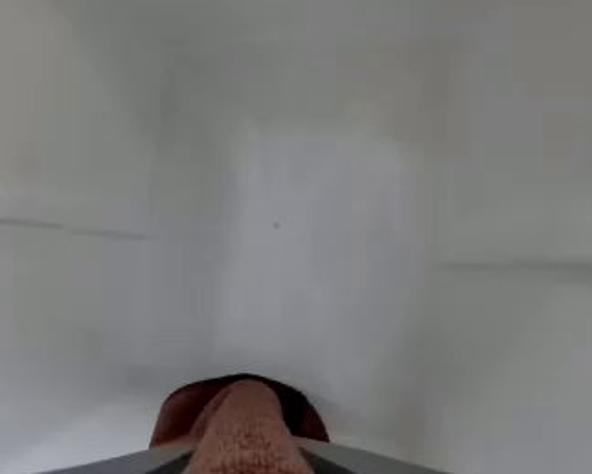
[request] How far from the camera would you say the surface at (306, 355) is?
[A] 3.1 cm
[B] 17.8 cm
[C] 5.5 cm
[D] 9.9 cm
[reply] B
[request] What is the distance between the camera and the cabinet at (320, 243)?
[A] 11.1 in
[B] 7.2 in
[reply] B
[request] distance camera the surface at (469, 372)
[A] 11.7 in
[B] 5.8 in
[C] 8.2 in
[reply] B
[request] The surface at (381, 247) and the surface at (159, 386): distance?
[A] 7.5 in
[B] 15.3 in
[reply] A
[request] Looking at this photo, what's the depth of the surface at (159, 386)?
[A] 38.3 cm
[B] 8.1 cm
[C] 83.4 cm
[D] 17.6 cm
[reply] D
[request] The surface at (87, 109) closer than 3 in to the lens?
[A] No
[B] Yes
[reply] A
